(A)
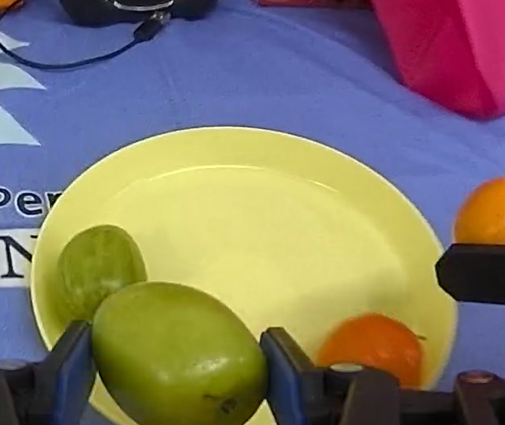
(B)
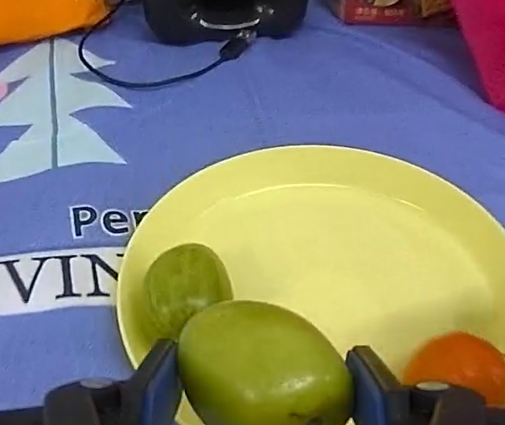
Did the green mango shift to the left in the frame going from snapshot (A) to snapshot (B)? no
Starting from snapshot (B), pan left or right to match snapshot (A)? right
